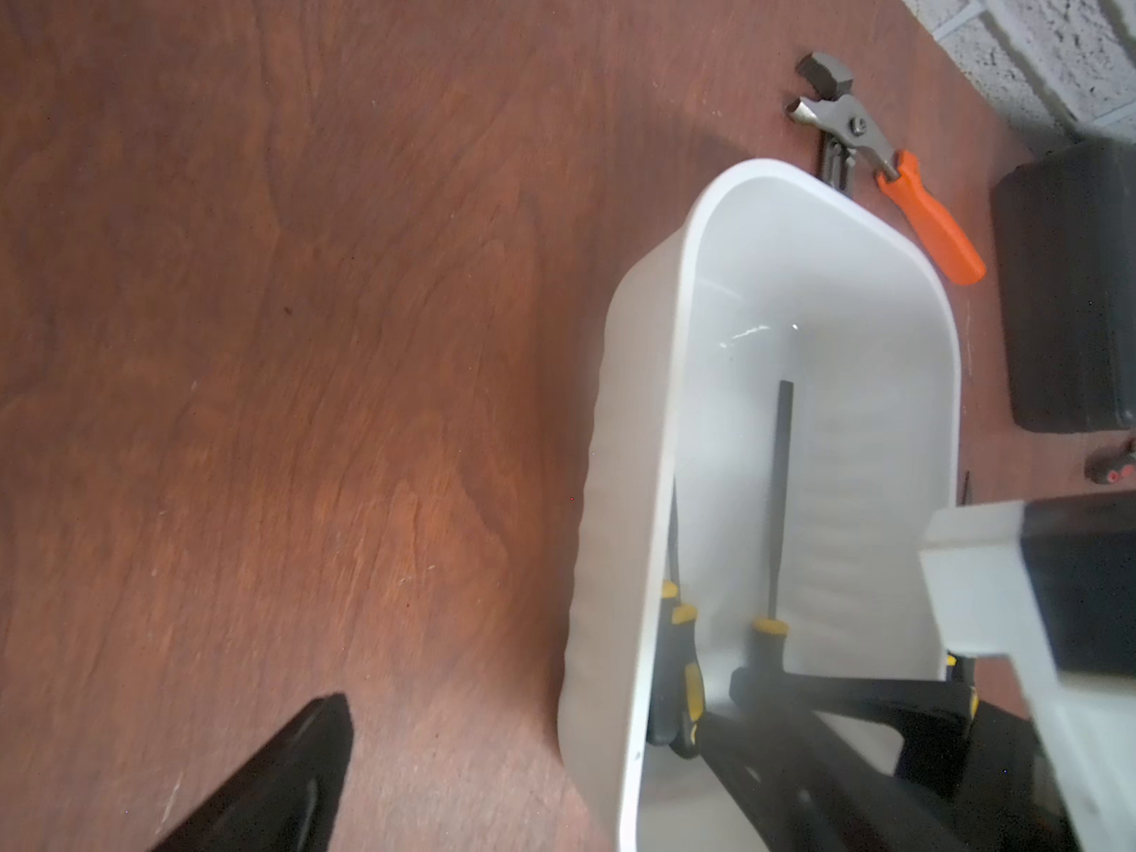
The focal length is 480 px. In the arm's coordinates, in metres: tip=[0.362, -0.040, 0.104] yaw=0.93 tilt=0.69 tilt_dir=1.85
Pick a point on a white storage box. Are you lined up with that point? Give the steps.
White storage box: at (785, 288)
Spot straight below the gripper: (447, 589)
Gap right in the image: about 0.163 m
Gap up in the image: about 0.126 m
Image right, in the arm's axes = (cos(yaw), sin(yaw)) = (cos(0.93), sin(0.93)) = (0.598, 0.802)
Image up, in the arm's axes = (-sin(yaw), cos(yaw)) = (-0.802, 0.598)
Move = gap right * image right + gap up * image up = 0.163 * (0.598, 0.802) + 0.126 * (-0.802, 0.598) = (-0.004, 0.206) m
Target = tip + move = (0.362, -0.040) + (-0.004, 0.206) = (0.358, 0.166) m
Distance to move = sqrt((-0.004)^2 + 0.206^2) = 0.206 m
Lined up (within 0.02 m)? 0.206 >= 0.02, so no
